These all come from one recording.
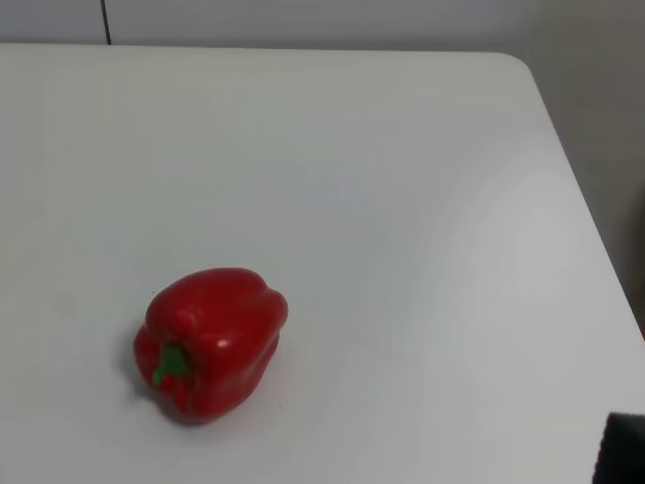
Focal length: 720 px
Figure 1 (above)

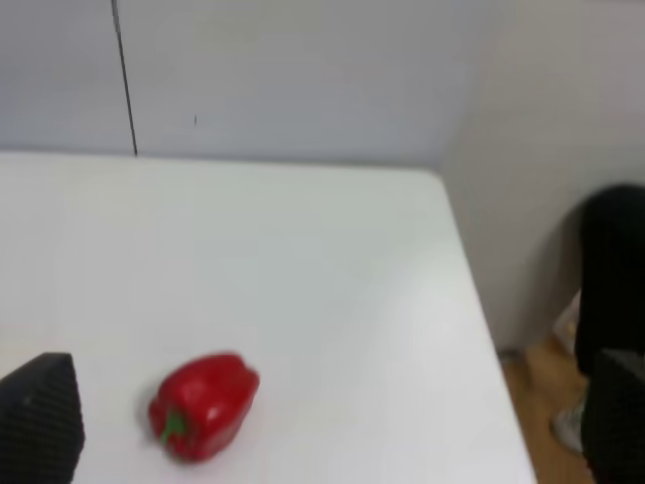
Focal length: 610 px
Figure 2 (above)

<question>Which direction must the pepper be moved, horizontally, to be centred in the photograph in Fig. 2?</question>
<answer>Right</answer>
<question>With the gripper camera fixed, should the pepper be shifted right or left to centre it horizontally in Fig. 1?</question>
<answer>Right</answer>
